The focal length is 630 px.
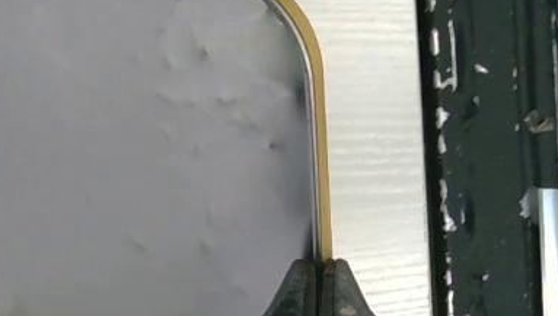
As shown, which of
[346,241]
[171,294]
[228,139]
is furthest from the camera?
[346,241]

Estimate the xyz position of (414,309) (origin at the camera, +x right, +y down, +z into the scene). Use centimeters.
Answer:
(6.3, 7.0, 28.5)

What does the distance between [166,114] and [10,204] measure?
0.196 feet

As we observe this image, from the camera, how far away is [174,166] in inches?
6.04

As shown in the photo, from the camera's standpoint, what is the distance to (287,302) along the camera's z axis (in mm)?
110

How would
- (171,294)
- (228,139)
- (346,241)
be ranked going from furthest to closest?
(346,241) > (171,294) > (228,139)

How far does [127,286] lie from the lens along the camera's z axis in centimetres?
17.4

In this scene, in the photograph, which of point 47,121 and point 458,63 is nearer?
point 47,121

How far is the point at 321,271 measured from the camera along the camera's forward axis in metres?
0.133

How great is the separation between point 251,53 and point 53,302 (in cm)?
10.1

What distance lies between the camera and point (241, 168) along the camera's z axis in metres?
0.147

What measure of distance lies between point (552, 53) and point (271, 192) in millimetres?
199

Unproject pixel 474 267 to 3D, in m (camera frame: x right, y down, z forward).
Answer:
(0.091, 0.051, 0.285)

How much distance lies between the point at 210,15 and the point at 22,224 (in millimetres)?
86

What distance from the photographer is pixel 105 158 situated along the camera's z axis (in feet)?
0.524

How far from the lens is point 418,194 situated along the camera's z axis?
284mm

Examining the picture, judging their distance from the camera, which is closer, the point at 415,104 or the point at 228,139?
the point at 228,139

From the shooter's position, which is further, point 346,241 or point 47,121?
point 346,241

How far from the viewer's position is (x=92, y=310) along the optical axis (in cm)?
18.2

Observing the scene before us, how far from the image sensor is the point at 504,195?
11.25 inches

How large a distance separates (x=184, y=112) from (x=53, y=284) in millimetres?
73

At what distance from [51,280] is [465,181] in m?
0.183

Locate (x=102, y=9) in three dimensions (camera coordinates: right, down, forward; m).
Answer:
(-0.039, -0.033, 0.145)
